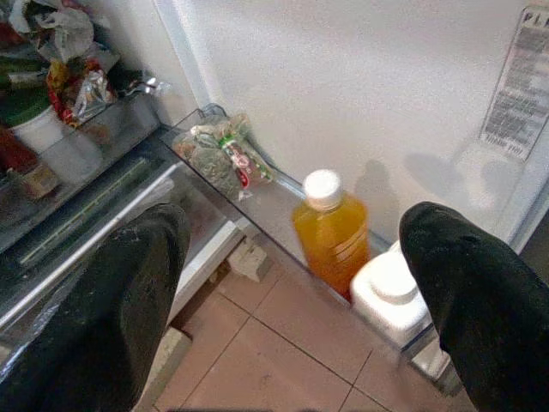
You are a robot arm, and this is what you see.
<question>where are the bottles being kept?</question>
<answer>they're standing in the door shelf of an open fridge.</answer>
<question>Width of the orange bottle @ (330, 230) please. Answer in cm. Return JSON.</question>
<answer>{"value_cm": 6.3}</answer>
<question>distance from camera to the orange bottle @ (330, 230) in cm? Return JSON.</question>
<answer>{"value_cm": 29.6}</answer>
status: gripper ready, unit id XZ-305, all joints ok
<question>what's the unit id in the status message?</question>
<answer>XZ-305</answer>
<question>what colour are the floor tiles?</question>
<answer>pinkish brown</answer>
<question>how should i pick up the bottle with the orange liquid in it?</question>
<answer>grip it round the body, keep it upright and lift it straight up</answer>
